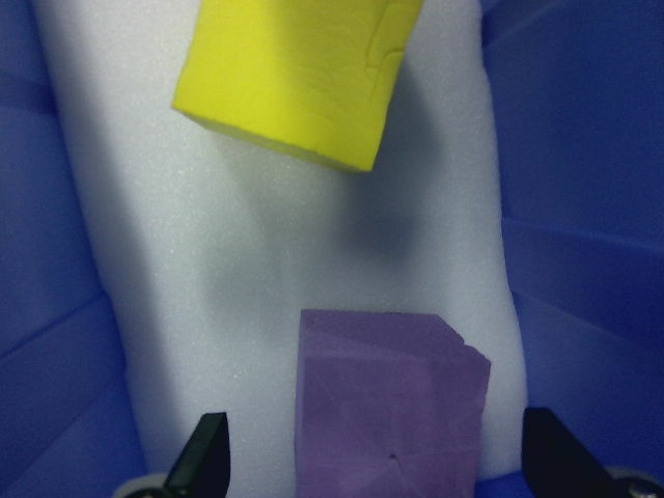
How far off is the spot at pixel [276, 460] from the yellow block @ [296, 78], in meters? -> My estimate is 0.161 m.
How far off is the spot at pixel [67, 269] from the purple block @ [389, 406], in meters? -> My estimate is 0.123 m.
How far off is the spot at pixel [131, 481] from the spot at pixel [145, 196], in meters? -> My estimate is 0.113 m.
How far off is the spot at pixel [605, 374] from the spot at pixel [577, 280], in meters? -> My estimate is 0.031 m.
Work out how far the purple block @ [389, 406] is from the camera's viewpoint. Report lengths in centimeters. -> I'd say 15.1 cm.
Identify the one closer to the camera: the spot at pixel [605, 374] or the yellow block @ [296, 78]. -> I'd say the yellow block @ [296, 78].
